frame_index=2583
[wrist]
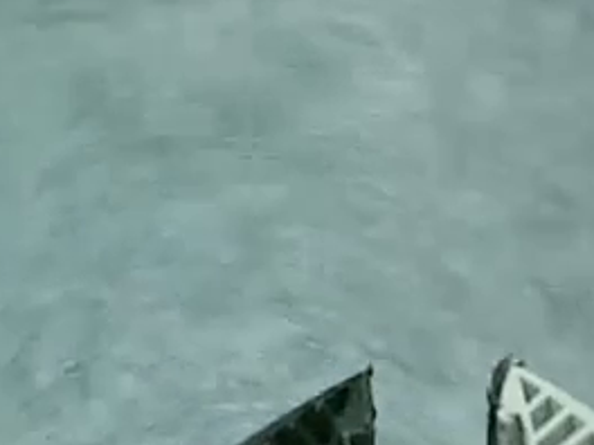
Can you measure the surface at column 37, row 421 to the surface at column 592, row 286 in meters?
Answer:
The surface at column 592, row 286 lies at a distance from the surface at column 37, row 421 of about 0.150 m.
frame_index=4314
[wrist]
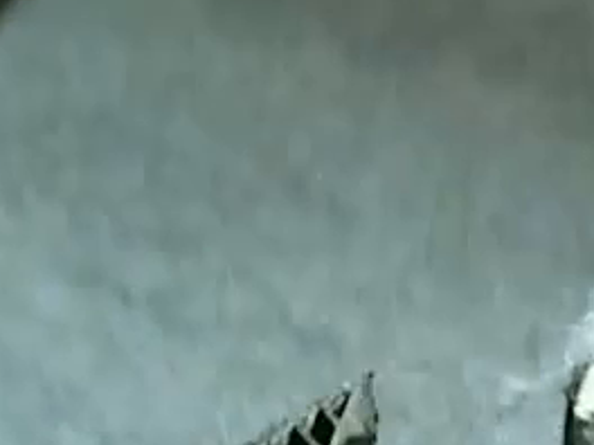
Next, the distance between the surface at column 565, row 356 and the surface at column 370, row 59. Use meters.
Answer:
The segment joining the surface at column 565, row 356 and the surface at column 370, row 59 has a length of 0.178 m.
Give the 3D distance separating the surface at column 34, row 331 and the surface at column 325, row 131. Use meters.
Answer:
As the crow flies, the surface at column 34, row 331 to the surface at column 325, row 131 is 0.151 m.
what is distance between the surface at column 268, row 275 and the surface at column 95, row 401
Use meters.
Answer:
The segment joining the surface at column 268, row 275 and the surface at column 95, row 401 has a length of 0.085 m.
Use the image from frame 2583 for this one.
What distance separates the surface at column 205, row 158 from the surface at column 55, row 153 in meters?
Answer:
A straight line from the surface at column 205, row 158 to the surface at column 55, row 153 would be 0.043 m long.
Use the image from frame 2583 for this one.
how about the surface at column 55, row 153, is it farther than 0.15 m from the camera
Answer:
yes
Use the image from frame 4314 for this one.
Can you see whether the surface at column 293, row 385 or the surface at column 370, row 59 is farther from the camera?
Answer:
Comparing the surface at column 370, row 59 and the surface at column 293, row 385, the more distant object is the surface at column 370, row 59.
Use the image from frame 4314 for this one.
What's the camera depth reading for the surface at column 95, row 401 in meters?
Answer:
The surface at column 95, row 401 sits 0.415 m from the camera.
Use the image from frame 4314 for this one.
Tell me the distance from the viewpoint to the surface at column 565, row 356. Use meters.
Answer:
Measured from the camera, the surface at column 565, row 356 is 0.386 m away.
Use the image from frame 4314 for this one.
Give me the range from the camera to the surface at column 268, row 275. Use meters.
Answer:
The z-distance from the camera to the surface at column 268, row 275 is 0.431 m.
